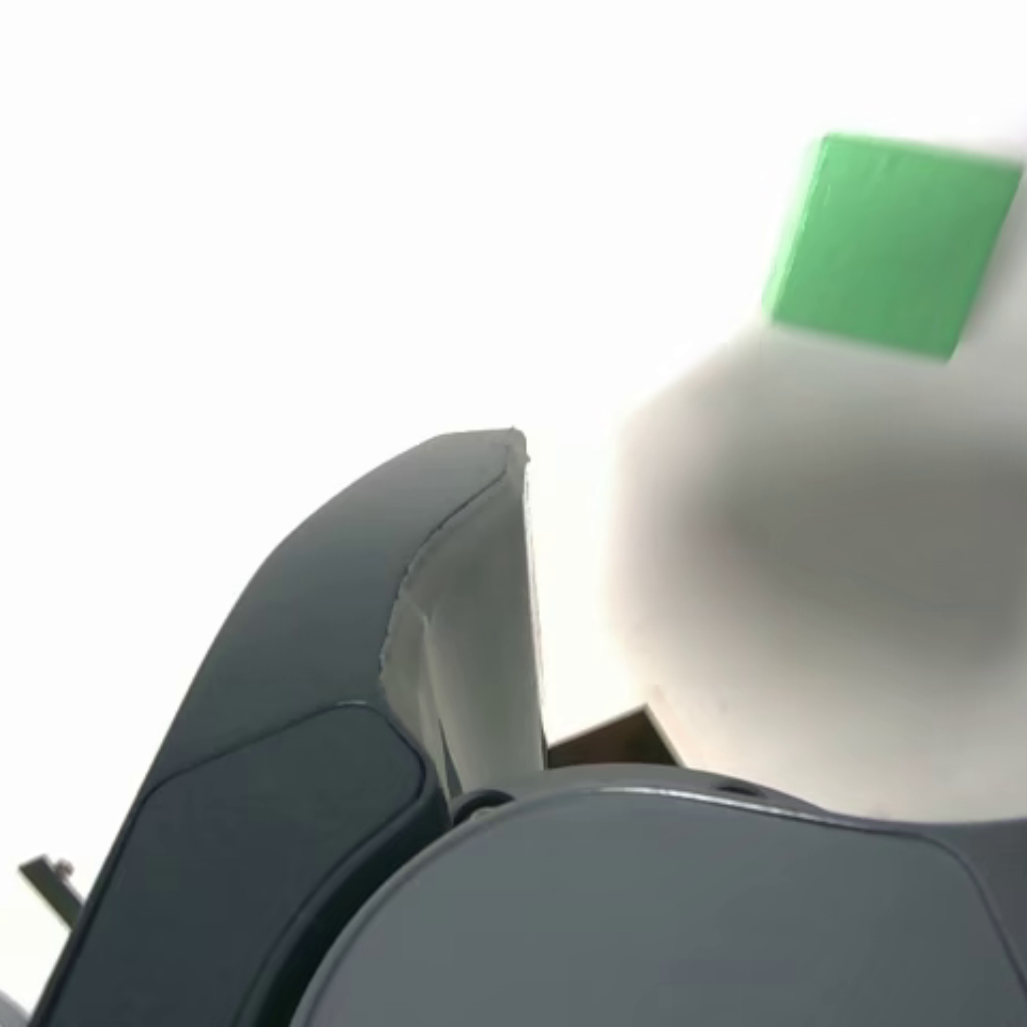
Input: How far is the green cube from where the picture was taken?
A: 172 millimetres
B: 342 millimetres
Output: A
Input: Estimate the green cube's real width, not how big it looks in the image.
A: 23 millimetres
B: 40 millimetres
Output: B
